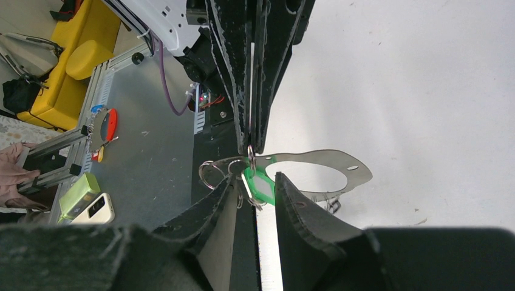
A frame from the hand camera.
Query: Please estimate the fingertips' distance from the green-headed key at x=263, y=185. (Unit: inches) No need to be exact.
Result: ~1 inch
